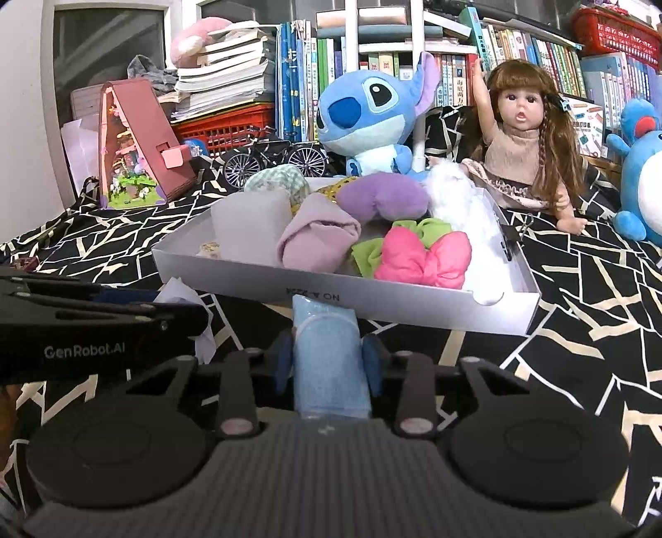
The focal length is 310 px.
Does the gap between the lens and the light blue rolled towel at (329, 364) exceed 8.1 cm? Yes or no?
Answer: yes
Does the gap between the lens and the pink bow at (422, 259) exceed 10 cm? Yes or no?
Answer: yes
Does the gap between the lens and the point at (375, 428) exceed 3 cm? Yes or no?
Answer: yes
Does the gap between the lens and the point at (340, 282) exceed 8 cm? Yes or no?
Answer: yes
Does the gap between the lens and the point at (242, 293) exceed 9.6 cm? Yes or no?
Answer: yes
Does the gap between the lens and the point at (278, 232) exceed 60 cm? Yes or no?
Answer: no
